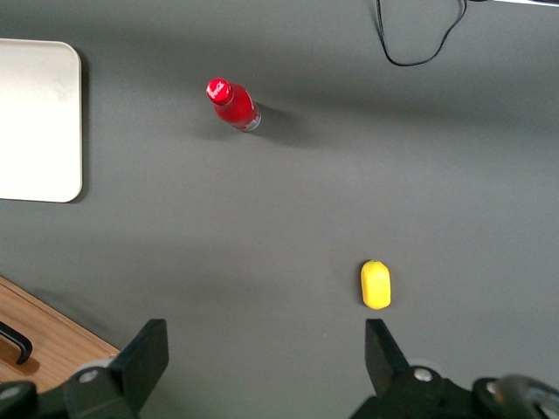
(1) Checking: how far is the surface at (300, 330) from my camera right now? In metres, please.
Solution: 0.616 metres.
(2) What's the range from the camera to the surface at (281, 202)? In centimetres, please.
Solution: 58.5 centimetres.
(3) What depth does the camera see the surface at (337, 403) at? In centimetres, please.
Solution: 63.9 centimetres.
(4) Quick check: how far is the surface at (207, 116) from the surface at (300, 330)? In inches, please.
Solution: 15.8 inches.
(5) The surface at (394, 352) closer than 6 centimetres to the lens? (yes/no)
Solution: No.
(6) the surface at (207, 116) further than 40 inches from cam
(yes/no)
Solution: No.
